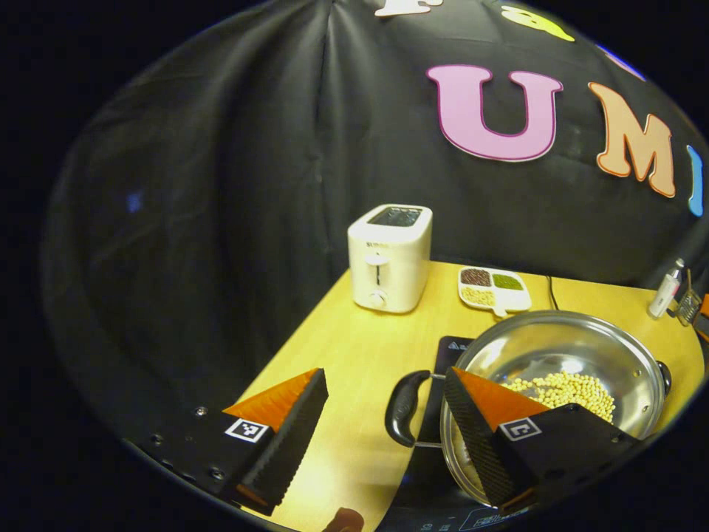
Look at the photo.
The spot at pixel [334, 191] and the black induction cooktop near [450, 349]: which one is nearer to the camera? Answer: the black induction cooktop near [450, 349]
What is the depth value of the steel pot near [548, 346]? Answer: 20.5 cm
From the camera, how far is the white toaster near [389, 258]? Answer: 35.5 cm
I need to know: is the spot at pixel [302, 249] nearer the camera than the spot at pixel [396, 147] is? Answer: no
Tell me how far it is between the black induction cooktop near [450, 349] and the white toaster near [389, 258]. Answer: 17.7 cm
Compute the depth of the spot at pixel [526, 265] in camera coordinates. Answer: 48.4 cm
